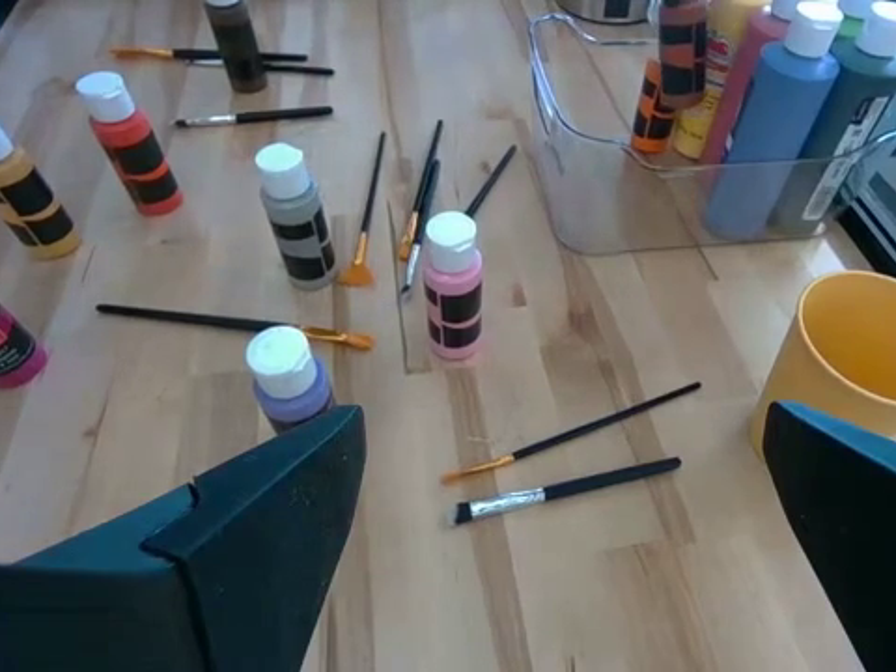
- L/R offset to the purple bottle at pixel (292, 385): left by 11.3 cm
- closer to TCP (the pink bottle at pixel (454, 254)/the grey-labelled bottle at pixel (292, 198)): the pink bottle
- the red bottle at pixel (122, 124) distance along gripper axis: 32.5 cm
- range to the purple bottle at pixel (292, 385): 26.8 cm
